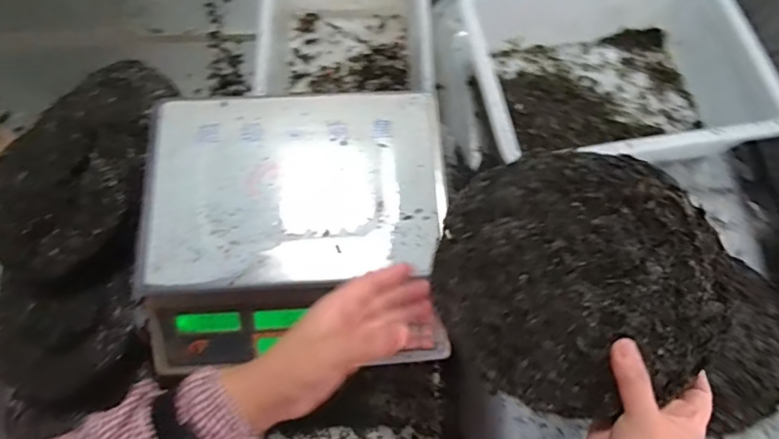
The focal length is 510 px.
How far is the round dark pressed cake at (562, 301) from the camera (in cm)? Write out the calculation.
Edge pixels: (431, 284), (729, 286)
True span ~ 23.5 cm
Span in the image = sqrt((729 - 431)**2 + (286 - 284)**2) = 298 px
Depth = focal length * true span / span in the image = 510 * 23.5 / 298 = 40.2 cm
